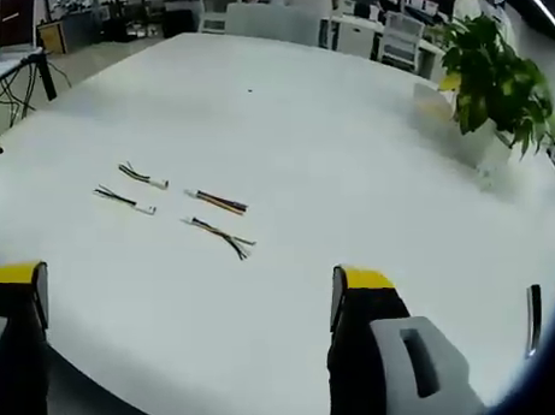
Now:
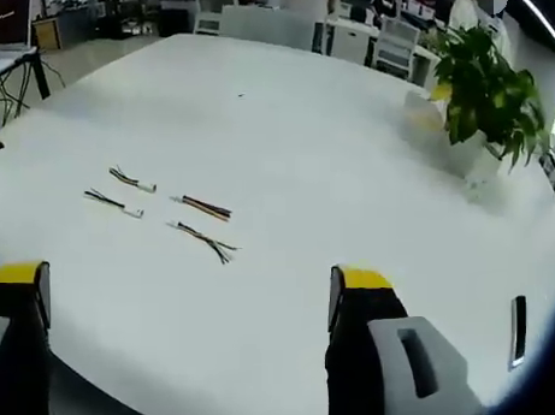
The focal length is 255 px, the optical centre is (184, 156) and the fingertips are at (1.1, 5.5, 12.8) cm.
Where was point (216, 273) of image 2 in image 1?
[229, 269]
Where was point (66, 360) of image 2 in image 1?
[70, 359]
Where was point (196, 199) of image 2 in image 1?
[210, 194]
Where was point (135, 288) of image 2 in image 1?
[147, 285]
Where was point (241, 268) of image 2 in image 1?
[255, 264]
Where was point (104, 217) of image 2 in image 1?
[114, 214]
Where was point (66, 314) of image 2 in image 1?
[70, 313]
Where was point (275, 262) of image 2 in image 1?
[291, 257]
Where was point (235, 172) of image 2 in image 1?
[247, 166]
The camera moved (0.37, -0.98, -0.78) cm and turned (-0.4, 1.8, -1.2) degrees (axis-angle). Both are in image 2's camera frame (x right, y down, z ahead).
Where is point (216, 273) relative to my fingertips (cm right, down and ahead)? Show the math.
Same point in image 1: (229, 269)
Lens distortion: small
With the camera's turn undone = (229, 269) rotated by (0.4, -1.8, 1.2) degrees = (218, 267)
Shift in y = 267 - 273 = -6 px, too small to triangulate
Estimated depth: about 25.7 cm
Right of the camera: about 3.5 cm
Down from the camera: about 12.9 cm
Offset = (right, down, depth) - fingertips = (3.5, 12.9, 25.7) - (1.1, 5.5, 12.8) = (2.4, 7.4, 12.9) cm
Would the fingertips close on that exact spot? no
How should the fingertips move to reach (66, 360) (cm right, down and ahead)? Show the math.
Same point in image 1: (70, 359)
Lens distortion: too large to triangulate
Estimated depth: about 17.2 cm
Right of the camera: about -11.8 cm
Down from the camera: about 20.4 cm
Offset = (right, down, depth) - fingertips = (-11.8, 20.4, 17.2) - (1.1, 5.5, 12.8) = (-12.9, 14.9, 4.4) cm
Would the fingertips close on that exact spot? no
